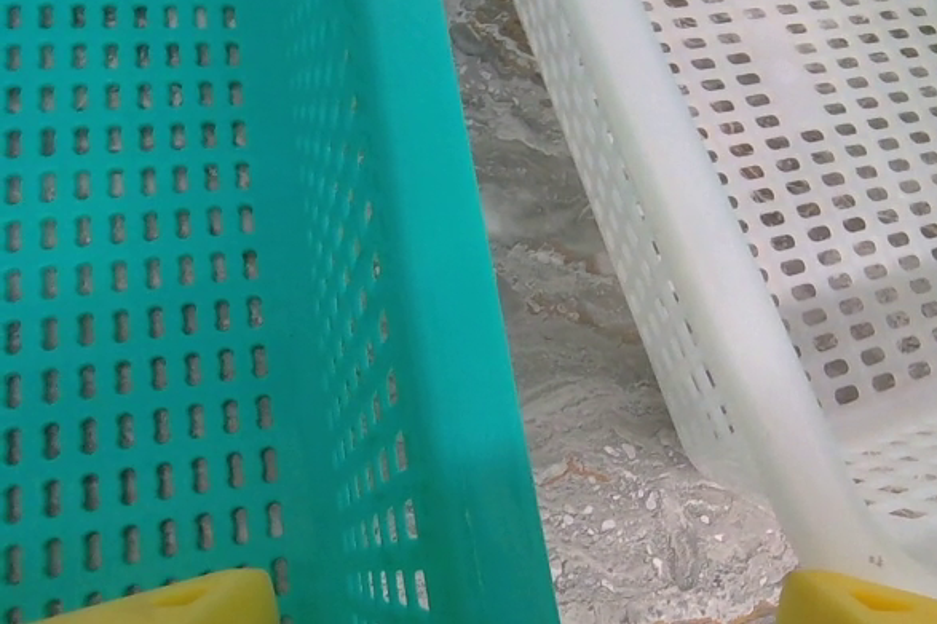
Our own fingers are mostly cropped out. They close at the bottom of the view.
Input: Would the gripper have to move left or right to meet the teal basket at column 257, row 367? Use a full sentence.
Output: Relative to the gripper, the teal basket at column 257, row 367 is on the left.
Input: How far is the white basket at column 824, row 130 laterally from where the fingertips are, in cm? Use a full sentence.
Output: The left/right displacement of the white basket at column 824, row 130 relative to the tool tip is 11.3 cm right.
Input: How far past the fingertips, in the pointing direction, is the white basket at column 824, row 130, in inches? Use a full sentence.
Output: Looking down the gripper's axis, the fingertips are behind the white basket at column 824, row 130 by 7.3 in.
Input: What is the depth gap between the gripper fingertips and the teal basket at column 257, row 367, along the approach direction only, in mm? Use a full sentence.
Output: Along the gripper's pointing direction, the teal basket at column 257, row 367 lies ahead of the fingertips by 95 mm.
